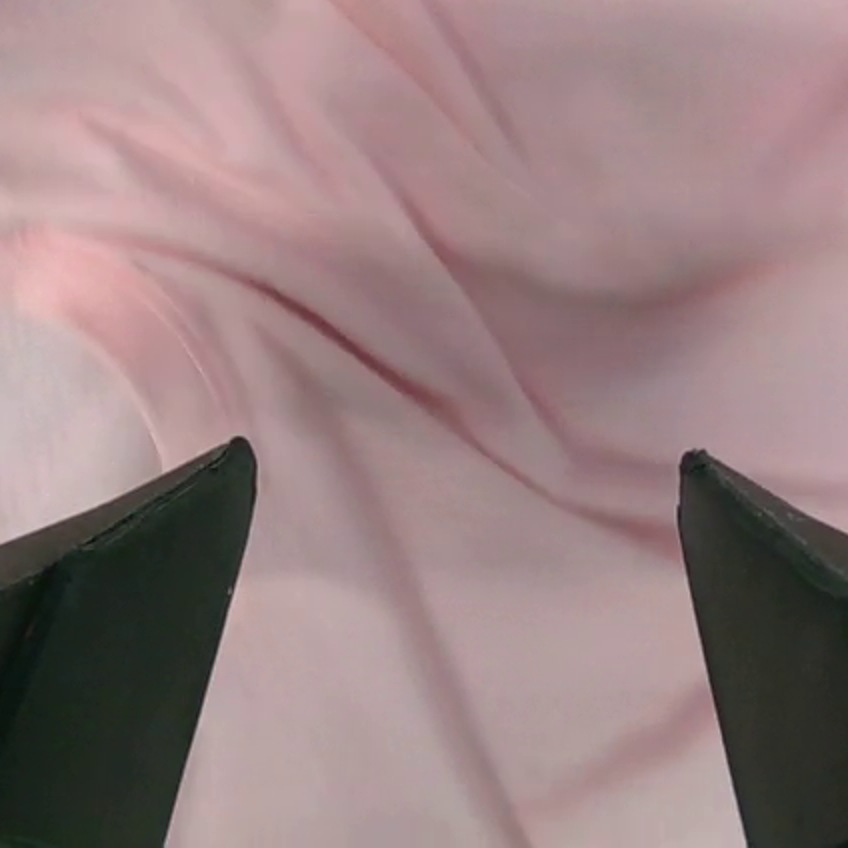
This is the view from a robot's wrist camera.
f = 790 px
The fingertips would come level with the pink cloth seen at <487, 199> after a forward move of 7.1 cm.
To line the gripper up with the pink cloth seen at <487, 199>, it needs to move 0.3 cm to the right.
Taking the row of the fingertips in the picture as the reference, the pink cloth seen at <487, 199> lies above it.
